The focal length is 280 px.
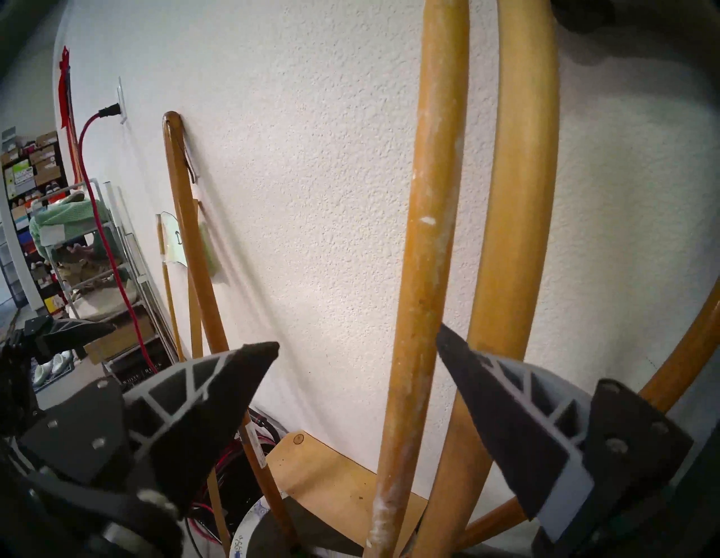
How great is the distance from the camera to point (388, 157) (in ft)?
0.80

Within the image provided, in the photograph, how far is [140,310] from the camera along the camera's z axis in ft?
3.47

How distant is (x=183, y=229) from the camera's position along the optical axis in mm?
423

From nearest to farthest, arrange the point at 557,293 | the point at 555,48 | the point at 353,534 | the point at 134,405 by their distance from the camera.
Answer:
the point at 134,405 → the point at 555,48 → the point at 557,293 → the point at 353,534

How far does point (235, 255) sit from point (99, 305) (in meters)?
0.94

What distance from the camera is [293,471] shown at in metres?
0.57

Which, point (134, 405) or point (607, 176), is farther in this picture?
point (607, 176)

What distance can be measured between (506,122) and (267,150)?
11.47 inches

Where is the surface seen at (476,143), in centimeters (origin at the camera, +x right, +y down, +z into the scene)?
(9.2, -9.9, 19.9)

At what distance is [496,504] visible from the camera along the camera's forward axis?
36.0 centimetres

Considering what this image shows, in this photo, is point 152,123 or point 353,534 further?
point 152,123

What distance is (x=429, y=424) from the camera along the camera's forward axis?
36.5cm

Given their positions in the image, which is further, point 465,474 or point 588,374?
point 588,374

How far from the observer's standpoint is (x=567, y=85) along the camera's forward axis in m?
0.15

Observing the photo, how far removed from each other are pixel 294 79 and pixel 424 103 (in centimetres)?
21.3

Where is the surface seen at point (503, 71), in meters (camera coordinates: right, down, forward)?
(0.070, -0.096, 0.114)

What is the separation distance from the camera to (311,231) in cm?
34.4

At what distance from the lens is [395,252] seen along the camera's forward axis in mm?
284

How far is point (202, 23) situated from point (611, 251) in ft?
1.75

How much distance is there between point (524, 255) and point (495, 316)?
3.1cm

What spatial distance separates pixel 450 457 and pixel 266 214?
0.35m

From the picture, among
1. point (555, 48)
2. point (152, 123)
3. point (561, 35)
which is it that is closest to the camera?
point (555, 48)

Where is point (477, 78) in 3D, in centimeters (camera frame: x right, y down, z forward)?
(8.8, -14.0, 17.8)
